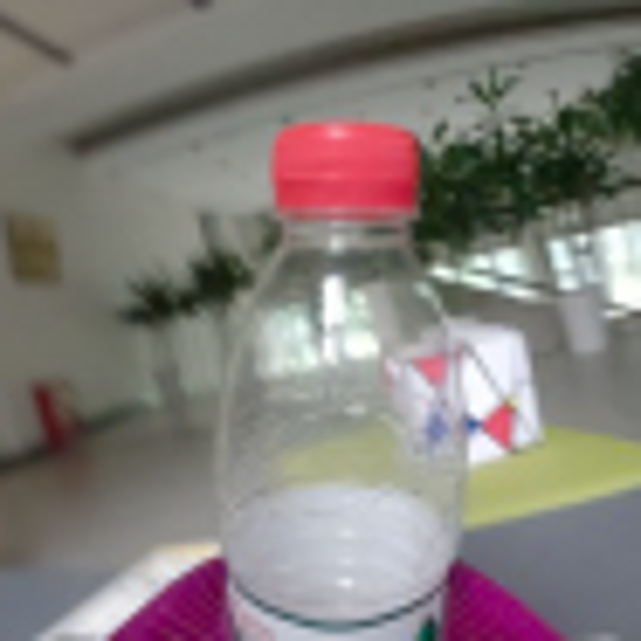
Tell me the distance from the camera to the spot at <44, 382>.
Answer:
about 5.07 meters
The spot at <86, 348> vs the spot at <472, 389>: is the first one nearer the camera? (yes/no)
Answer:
no
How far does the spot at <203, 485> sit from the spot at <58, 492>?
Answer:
about 1.06 meters
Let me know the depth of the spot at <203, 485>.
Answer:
about 3.07 meters
